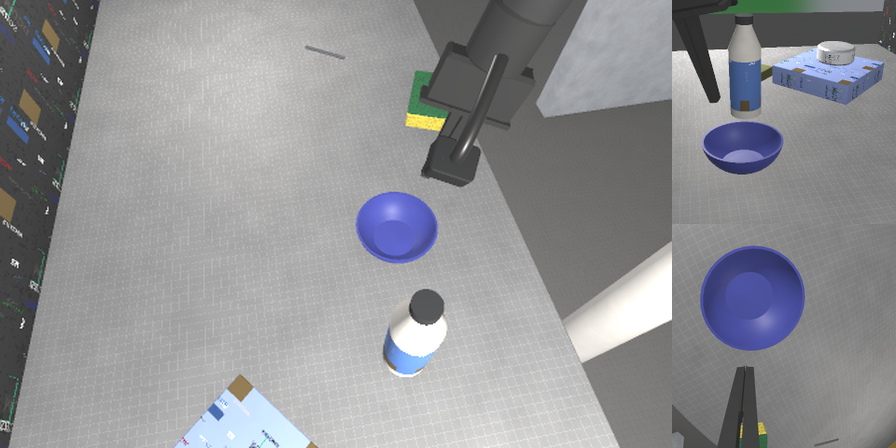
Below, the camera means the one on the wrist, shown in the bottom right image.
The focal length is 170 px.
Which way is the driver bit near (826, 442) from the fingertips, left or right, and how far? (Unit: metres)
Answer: Probably 0.192m right.
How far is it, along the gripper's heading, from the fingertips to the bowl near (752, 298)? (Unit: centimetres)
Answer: Still 11.4cm.
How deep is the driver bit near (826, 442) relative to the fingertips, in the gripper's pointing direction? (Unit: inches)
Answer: Something like 4.4in.
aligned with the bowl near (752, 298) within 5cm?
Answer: yes
